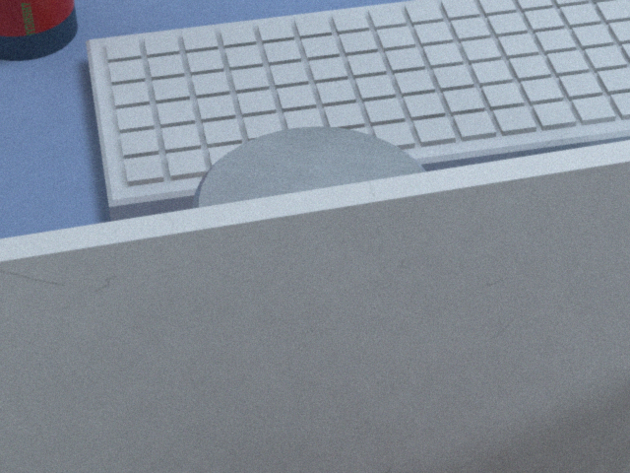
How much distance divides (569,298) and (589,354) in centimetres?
2.3

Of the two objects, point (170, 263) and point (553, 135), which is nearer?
point (170, 263)

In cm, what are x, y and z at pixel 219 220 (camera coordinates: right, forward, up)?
(-2.1, 33.2, 0.4)

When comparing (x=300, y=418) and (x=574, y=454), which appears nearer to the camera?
(x=300, y=418)

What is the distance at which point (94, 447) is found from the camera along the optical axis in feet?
1.206

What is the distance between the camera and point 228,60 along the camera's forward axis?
0.729 metres

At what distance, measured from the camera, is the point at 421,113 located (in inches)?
27.36

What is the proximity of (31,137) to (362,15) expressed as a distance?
0.579 feet

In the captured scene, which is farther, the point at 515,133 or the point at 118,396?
the point at 515,133

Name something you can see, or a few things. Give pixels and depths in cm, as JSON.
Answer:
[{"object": "keyboard", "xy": [363, 81], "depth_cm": 71.5}]

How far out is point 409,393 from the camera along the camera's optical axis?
1.248ft

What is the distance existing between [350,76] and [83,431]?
388 millimetres

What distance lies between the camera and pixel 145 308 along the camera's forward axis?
13.43 inches

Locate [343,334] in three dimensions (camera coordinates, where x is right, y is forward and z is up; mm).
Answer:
(7, 361, -23)

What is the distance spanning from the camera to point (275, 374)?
0.365 meters

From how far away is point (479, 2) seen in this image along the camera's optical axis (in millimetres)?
765

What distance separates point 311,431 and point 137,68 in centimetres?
37.7

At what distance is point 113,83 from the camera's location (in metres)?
0.718
